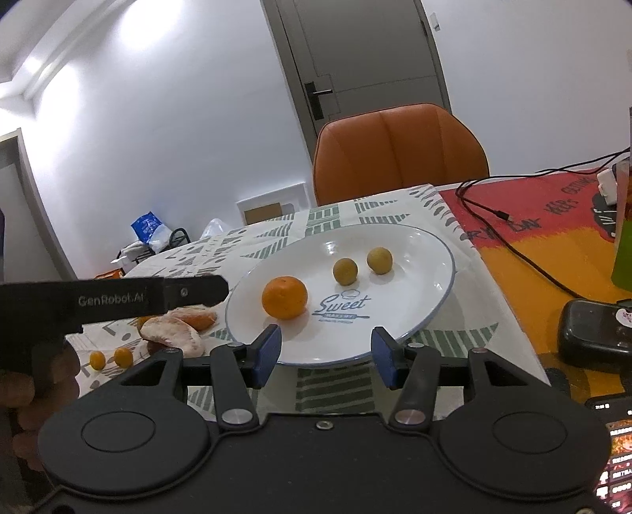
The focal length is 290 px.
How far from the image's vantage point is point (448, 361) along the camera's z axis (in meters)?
0.086

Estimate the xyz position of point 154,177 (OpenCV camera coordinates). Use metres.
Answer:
(-1.210, -0.596, 1.788)

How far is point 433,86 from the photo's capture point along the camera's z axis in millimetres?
1418

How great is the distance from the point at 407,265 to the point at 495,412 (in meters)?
0.240

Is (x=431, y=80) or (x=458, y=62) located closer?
(x=458, y=62)

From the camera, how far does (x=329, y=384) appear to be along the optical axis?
0.671 ft

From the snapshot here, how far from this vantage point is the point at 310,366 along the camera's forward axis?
17.8cm

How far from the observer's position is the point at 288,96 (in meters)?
1.522

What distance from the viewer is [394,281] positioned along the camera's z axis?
28.2 cm

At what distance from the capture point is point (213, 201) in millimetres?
1858

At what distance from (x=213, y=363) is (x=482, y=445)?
0.074 metres

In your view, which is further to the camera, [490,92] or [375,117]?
[490,92]

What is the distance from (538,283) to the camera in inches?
8.88

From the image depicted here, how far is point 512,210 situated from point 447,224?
134 millimetres

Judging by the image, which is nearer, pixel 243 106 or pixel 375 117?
pixel 375 117

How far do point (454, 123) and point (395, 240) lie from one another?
59.8 cm

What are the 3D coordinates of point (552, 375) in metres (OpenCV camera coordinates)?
(0.156, 0.078, 0.146)

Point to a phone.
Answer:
(616,446)
